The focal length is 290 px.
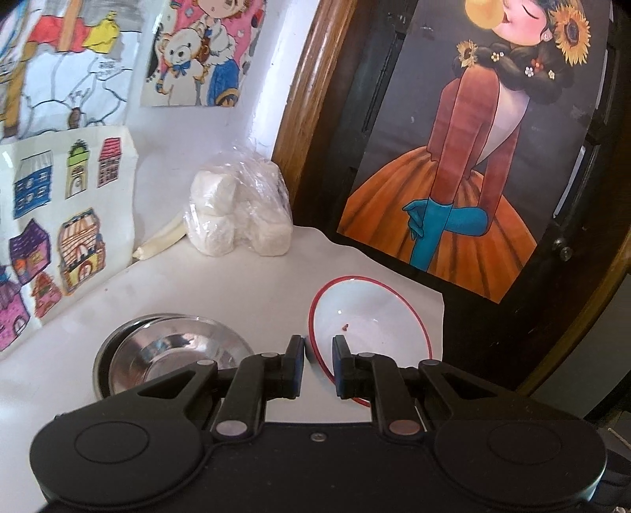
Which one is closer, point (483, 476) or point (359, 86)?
point (483, 476)

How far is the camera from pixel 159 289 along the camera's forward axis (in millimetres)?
376

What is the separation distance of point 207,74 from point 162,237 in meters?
0.28

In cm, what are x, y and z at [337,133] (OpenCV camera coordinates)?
(5.5, -38.9, 76.4)

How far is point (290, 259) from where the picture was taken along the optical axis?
54.6 centimetres

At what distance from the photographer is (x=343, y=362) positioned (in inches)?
4.37

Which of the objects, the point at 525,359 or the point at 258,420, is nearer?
the point at 258,420

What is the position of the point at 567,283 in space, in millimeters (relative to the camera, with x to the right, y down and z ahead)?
(769, 35, 666)

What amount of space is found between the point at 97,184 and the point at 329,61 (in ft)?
1.59

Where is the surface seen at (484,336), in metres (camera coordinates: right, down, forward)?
(0.594, 0.229, 0.918)

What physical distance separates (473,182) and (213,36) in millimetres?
717

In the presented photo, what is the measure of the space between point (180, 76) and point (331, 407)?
48.5cm

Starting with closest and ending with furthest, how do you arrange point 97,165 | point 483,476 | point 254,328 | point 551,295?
point 483,476 < point 97,165 < point 254,328 < point 551,295

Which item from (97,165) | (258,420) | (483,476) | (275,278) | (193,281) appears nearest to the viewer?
(483,476)

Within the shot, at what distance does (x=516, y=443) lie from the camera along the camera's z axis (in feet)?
0.15

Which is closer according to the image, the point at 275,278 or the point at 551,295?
the point at 275,278

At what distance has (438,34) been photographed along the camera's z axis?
544 millimetres

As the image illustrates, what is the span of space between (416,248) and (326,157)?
377mm

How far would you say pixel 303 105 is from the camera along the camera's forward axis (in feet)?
1.78

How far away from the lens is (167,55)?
0.27 m

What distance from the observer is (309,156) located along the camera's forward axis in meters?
0.63

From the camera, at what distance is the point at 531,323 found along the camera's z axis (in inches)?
31.30

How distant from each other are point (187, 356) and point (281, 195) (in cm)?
32.9
